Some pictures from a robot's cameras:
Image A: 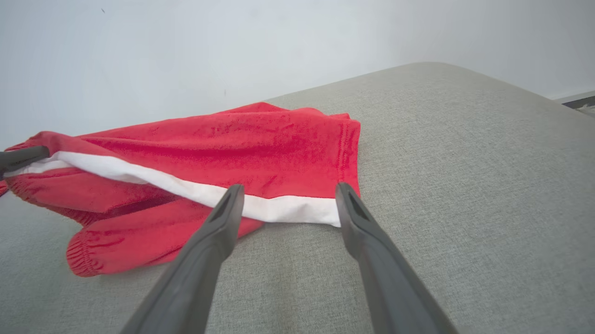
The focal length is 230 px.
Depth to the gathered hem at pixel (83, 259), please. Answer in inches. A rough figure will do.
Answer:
Around 7 inches
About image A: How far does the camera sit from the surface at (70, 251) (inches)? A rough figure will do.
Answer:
Around 7 inches
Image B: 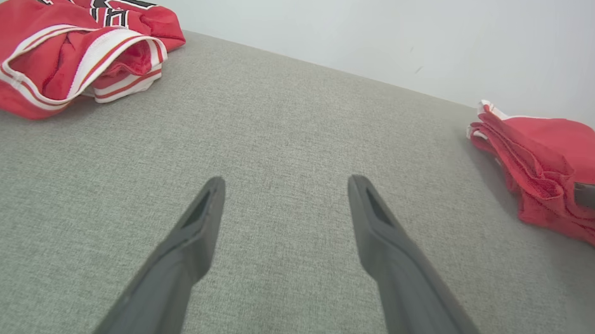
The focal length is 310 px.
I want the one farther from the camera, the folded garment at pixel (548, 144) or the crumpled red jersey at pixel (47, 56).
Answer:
The folded garment
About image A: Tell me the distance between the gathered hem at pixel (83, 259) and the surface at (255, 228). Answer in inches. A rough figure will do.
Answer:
Around 6 inches
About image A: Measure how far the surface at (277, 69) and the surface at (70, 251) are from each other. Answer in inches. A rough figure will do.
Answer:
Around 22 inches
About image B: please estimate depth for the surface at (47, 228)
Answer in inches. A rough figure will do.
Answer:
Around 7 inches
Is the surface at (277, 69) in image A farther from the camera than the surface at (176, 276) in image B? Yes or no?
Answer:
Yes
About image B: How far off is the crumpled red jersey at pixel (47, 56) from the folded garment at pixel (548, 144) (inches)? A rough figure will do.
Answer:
Around 18 inches
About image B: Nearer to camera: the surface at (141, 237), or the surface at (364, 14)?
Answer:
The surface at (141, 237)
